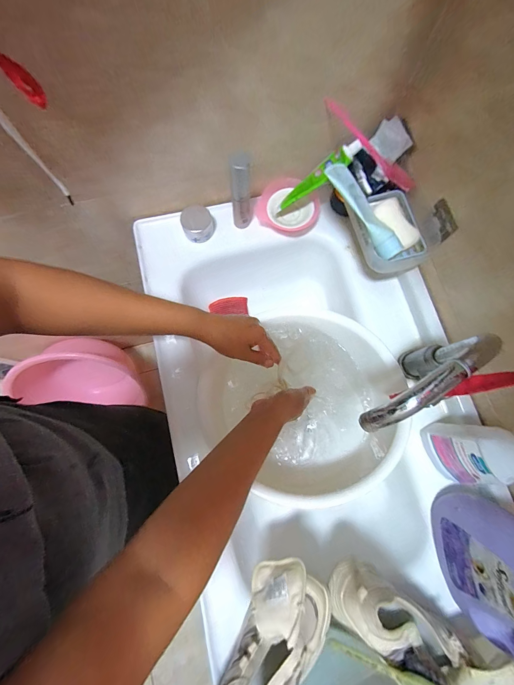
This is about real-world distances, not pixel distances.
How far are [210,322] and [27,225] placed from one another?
409 mm

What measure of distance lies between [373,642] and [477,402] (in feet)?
1.217

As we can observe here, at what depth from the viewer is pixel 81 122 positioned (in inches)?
15.59

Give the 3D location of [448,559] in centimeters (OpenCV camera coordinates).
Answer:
(27.7, 31.5, 43.0)

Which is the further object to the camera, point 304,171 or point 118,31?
point 304,171

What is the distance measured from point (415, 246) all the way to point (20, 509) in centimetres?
60.0

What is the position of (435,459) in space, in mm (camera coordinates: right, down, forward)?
(291, 190, 482)

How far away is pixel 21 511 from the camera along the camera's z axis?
0.765 ft

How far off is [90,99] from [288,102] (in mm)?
272

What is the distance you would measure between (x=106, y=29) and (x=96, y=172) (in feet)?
0.623

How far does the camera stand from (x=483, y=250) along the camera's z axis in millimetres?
411

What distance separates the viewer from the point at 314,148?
1.740ft

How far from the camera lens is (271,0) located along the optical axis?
0.325 meters

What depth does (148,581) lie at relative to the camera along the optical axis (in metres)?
0.250

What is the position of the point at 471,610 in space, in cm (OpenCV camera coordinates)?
(30.0, 37.5, 41.5)

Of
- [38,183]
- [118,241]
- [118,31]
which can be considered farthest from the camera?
[118,241]

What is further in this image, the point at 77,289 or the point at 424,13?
the point at 424,13

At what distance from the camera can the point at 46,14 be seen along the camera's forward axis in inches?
11.87

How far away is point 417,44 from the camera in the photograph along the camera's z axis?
411mm

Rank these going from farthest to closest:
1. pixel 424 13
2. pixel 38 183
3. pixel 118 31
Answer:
pixel 38 183
pixel 424 13
pixel 118 31

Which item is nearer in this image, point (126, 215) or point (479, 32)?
point (479, 32)

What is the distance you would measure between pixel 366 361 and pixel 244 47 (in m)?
0.499

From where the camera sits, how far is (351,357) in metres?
0.578
